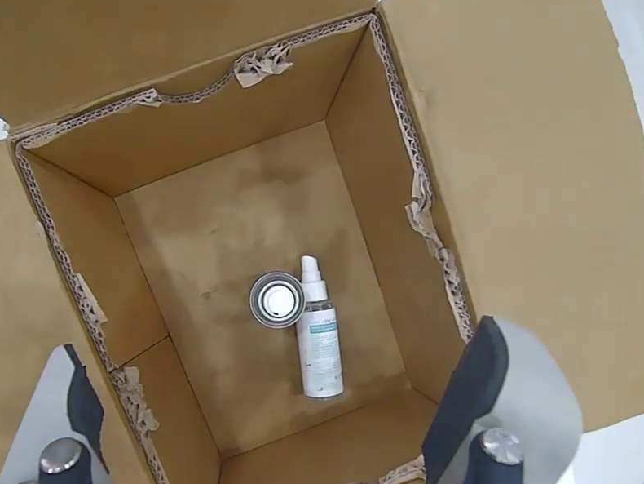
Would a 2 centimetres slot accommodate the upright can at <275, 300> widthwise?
no
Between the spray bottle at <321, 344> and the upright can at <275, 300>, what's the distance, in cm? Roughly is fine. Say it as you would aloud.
six centimetres
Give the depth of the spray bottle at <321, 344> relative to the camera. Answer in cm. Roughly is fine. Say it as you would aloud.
thirty-six centimetres
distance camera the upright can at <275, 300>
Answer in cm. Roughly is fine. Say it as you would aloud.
thirty-six centimetres
